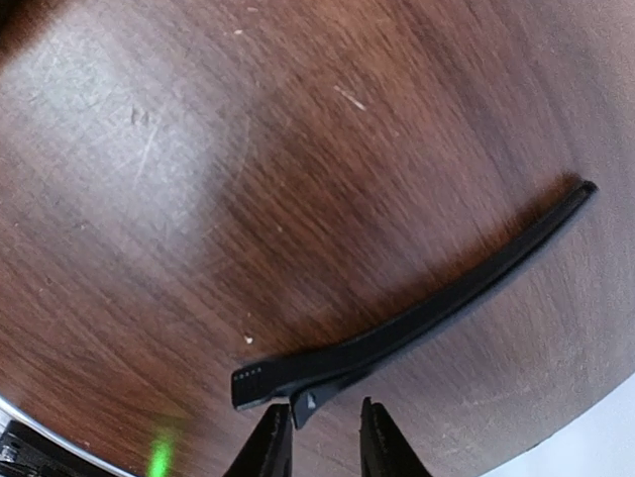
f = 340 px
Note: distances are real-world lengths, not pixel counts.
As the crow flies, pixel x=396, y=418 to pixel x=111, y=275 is 112 millimetres.
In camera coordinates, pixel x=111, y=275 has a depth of 77 millimetres.
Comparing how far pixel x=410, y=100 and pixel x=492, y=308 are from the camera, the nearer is pixel x=410, y=100.
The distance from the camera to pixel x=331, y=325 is 91 millimetres.
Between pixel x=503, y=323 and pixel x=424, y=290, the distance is 37 millimetres.
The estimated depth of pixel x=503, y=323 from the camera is 98 millimetres.
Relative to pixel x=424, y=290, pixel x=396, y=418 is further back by 32 millimetres.
